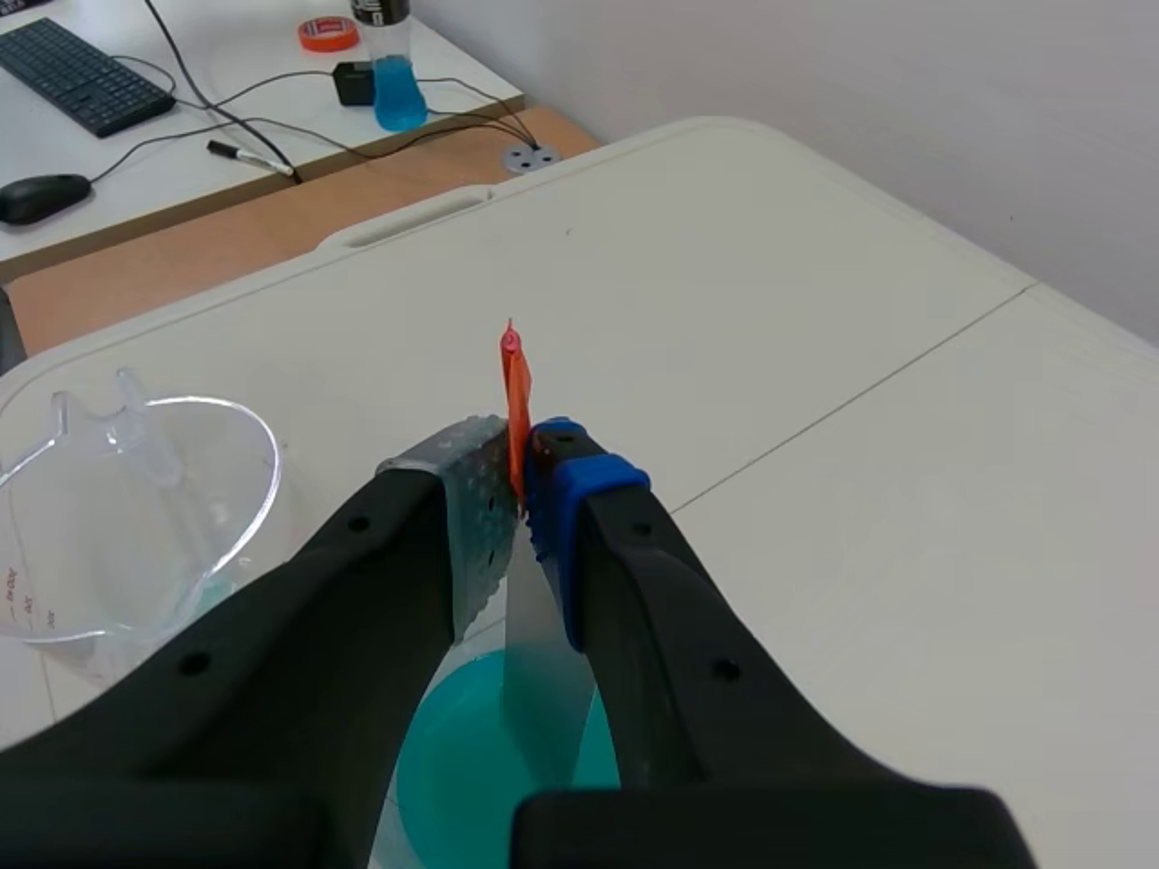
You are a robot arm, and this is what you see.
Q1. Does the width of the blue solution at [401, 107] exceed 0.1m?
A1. no

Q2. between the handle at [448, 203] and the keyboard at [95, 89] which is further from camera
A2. the keyboard

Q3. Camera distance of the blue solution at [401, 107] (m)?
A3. ~0.907m

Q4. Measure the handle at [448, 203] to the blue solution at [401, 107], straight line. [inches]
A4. ~20.8in

